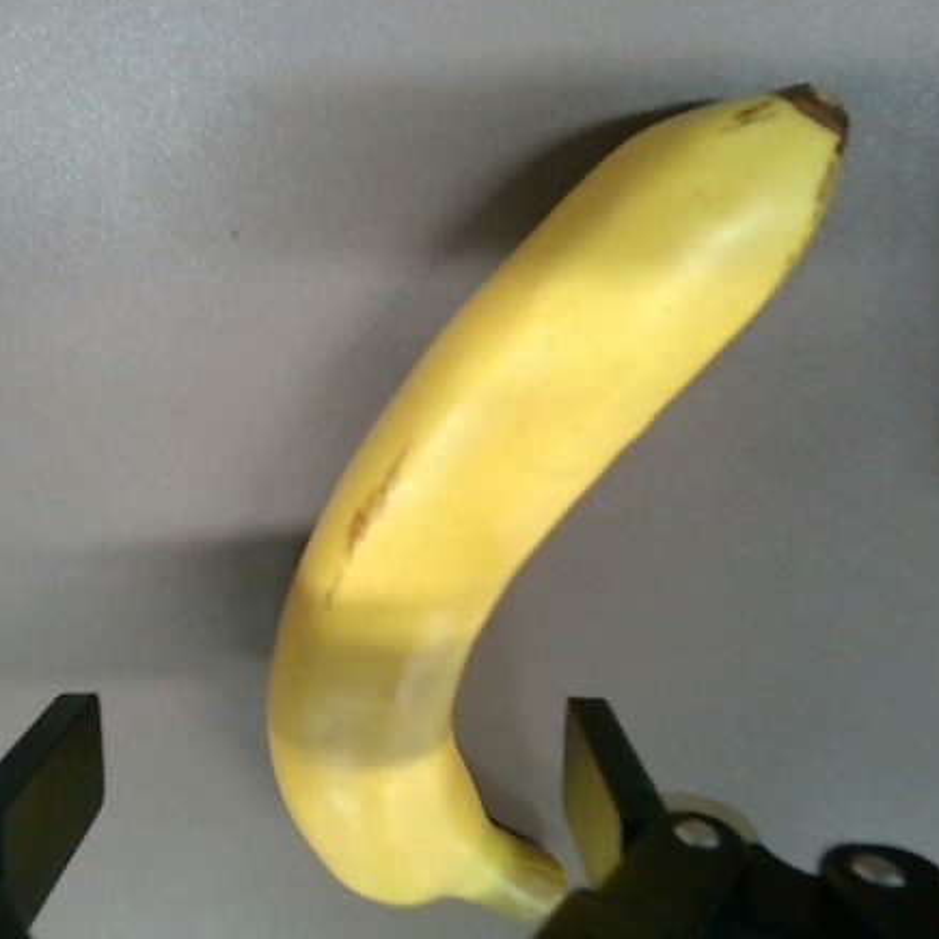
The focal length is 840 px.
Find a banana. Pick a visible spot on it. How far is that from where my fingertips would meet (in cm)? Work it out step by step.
Where the fingertips would meet: at (332, 746), depth ≈ 16.4 cm
Banana: at (551, 467), depth ≈ 14.1 cm
Forward = object depth - fingertip depth = 14.1 - 16.4 = -2.3 cm
Right of the fingertips ≈ 3.8 cm
Down from the fingertips ≈ -5.6 cm
Distance = sqrt(forward^2 + right^2 + down^2) = sqrt((-2.3)^2 + 3.8^2 + (-5.6)^2) = 7.1 cm
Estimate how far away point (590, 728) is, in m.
0.138
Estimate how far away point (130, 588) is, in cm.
19.3
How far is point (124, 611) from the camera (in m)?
0.195
